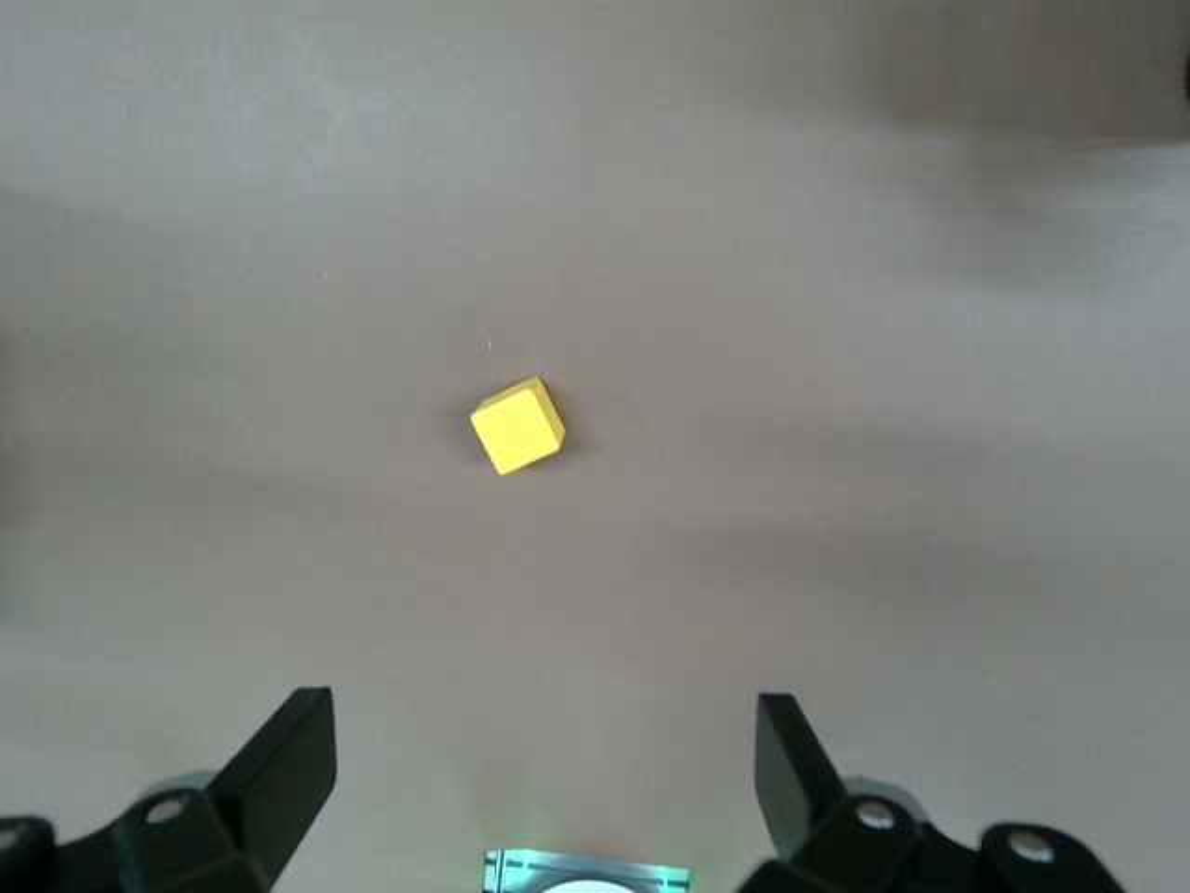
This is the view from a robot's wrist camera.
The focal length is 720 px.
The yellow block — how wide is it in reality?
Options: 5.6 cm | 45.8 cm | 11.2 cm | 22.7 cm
5.6 cm
